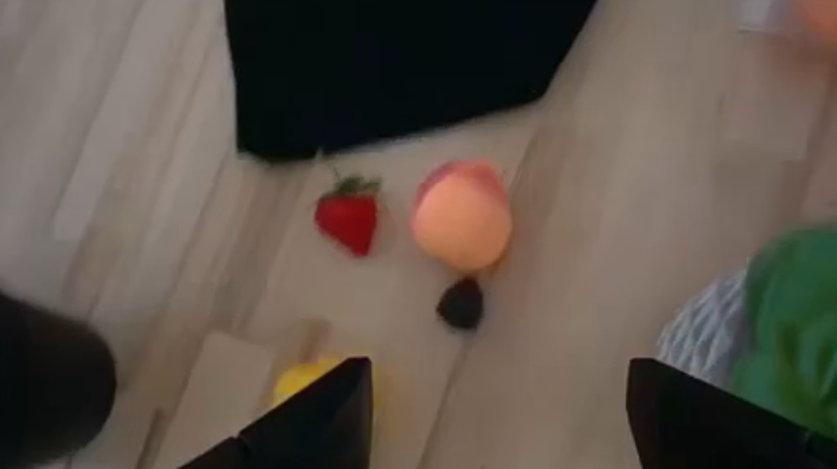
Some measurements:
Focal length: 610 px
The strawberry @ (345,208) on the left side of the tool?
yes
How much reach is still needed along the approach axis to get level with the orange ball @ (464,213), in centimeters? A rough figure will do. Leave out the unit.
18
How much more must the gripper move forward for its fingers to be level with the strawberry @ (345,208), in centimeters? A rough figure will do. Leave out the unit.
20
